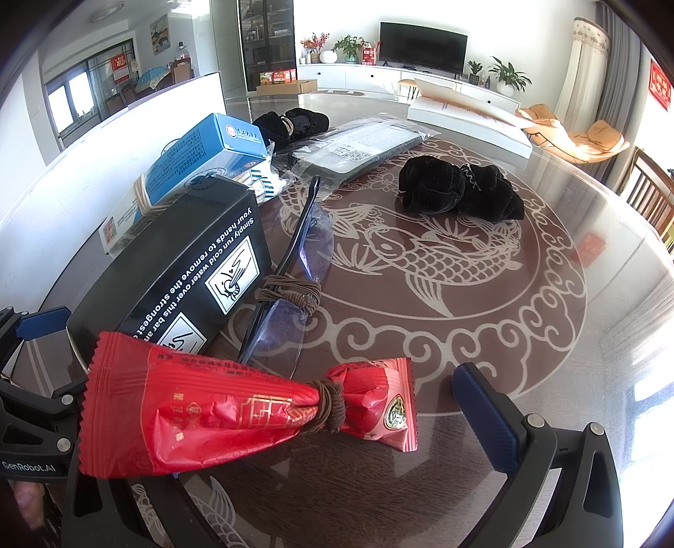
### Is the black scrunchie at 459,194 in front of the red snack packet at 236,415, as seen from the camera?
no

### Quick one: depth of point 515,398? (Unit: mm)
approx. 103 mm

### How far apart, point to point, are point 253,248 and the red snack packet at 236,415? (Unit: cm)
approx. 8.5 cm

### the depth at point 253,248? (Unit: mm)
approx. 122 mm

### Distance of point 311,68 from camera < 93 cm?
no

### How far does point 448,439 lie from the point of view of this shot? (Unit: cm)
approx. 9.5 cm

